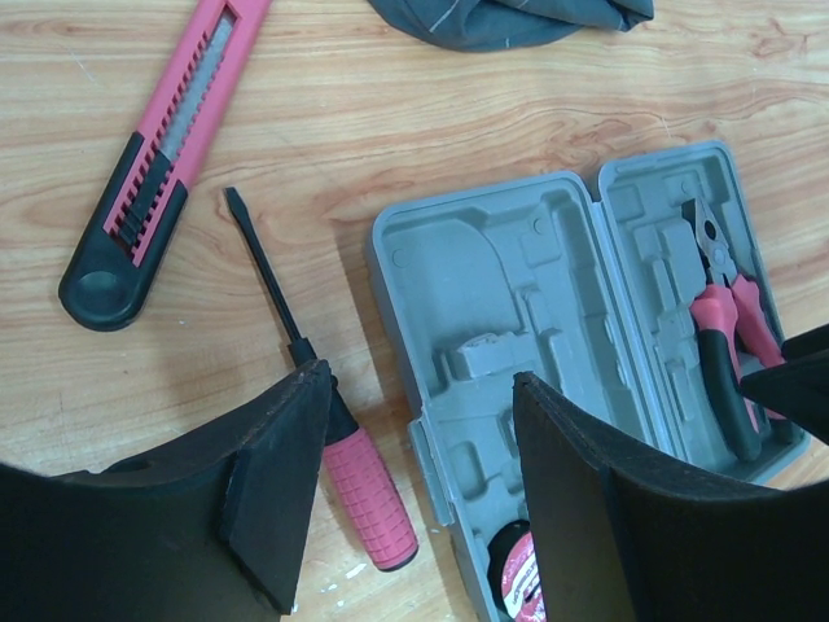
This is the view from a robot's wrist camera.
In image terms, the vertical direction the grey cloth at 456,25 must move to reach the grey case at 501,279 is down.
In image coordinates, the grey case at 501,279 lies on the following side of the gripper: right.
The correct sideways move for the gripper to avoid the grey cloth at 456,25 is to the left.
